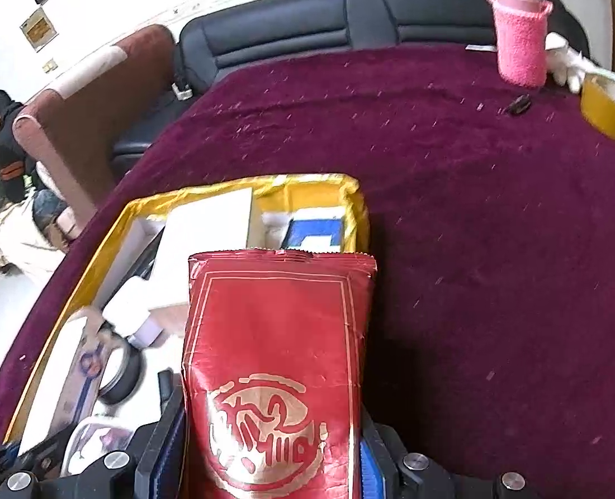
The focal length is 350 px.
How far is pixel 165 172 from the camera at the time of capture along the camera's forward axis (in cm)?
41.7

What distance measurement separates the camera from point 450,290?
214mm

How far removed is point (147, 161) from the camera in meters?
0.454

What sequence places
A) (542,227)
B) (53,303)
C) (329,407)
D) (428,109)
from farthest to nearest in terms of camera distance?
(428,109) > (53,303) > (542,227) > (329,407)

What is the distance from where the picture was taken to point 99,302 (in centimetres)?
26.3

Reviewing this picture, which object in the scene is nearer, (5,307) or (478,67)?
(478,67)

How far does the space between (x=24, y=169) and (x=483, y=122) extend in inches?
66.51

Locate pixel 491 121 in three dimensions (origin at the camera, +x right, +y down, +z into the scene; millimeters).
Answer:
(217, -156, 342)

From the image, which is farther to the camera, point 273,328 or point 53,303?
point 53,303

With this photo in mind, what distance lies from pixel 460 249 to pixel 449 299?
0.045 metres

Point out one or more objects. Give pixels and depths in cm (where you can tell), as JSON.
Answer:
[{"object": "red foil bag", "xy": [274, 422], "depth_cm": 8.9}, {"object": "pink-sleeved bottle", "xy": [520, 31]}]

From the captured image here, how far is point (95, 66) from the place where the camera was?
1108 mm

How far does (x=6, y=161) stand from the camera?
3.538ft

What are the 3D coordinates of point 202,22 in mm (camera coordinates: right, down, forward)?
(-448, -1123, 1336)

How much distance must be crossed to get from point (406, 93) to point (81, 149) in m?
1.238

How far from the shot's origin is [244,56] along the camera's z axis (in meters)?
1.356

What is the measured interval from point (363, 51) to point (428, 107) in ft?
0.956

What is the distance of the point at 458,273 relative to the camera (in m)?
0.222
